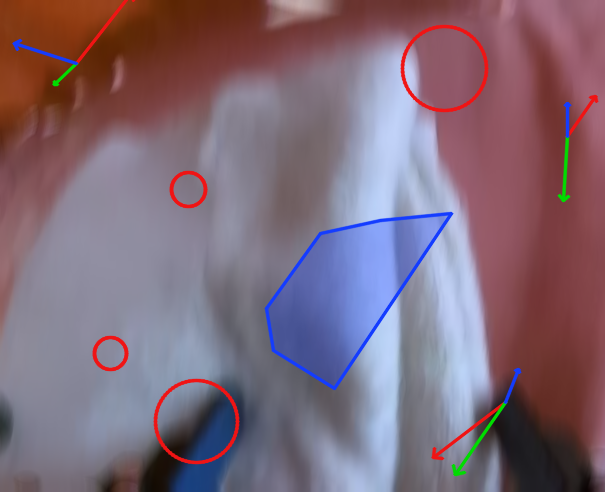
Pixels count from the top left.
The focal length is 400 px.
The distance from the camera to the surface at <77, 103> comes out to 19.5 inches.
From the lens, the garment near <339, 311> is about 4.0 inches away.
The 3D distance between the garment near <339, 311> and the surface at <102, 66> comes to 20.4 inches.
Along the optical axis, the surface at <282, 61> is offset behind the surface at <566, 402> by 7.9 inches.
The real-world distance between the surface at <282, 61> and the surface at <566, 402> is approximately 12.1 inches.
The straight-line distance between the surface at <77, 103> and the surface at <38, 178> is 4.9 inches.
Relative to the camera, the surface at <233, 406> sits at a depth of 4.3 inches.
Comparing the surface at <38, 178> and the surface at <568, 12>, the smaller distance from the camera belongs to the surface at <568, 12>.
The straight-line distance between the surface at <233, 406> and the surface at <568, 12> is 11.8 inches.
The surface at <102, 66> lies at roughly 17.8 inches from the camera.
